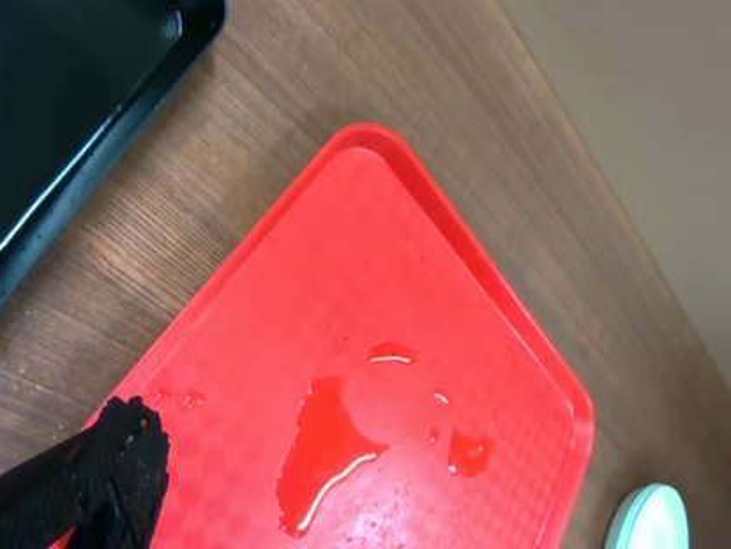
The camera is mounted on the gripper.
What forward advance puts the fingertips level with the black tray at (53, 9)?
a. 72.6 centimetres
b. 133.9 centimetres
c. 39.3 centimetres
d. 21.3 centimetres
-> d
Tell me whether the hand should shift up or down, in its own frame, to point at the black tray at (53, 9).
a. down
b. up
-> b
